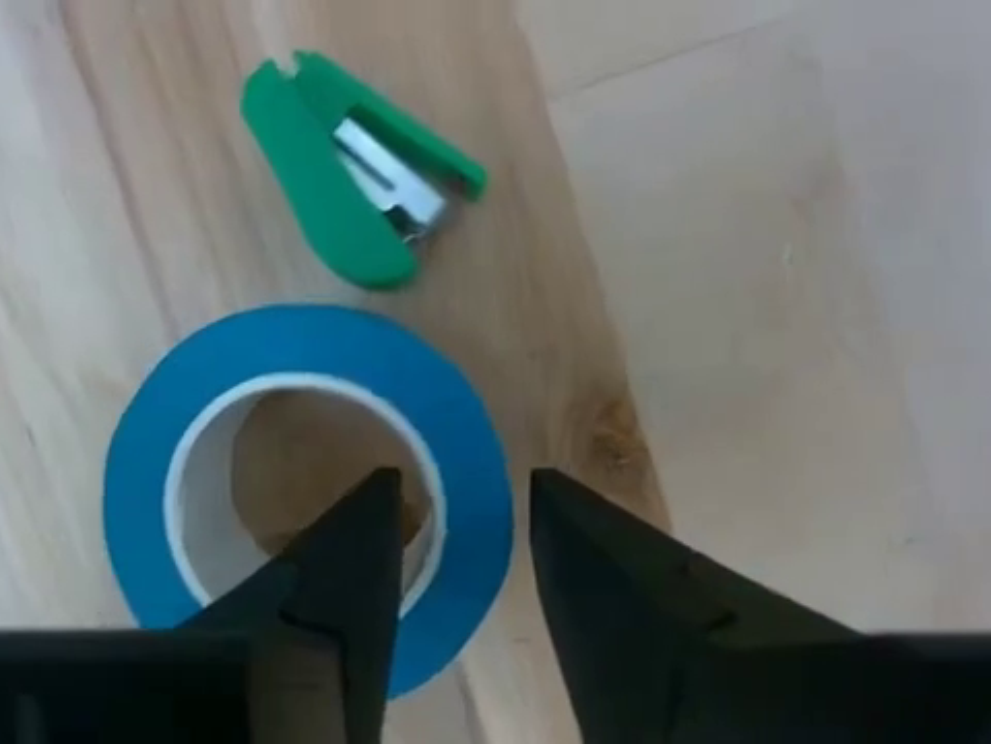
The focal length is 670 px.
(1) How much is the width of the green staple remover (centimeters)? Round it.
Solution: 2 centimeters
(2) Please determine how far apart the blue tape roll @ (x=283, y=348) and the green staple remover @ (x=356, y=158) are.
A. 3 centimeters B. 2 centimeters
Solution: A
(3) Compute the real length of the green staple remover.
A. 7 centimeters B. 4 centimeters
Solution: B
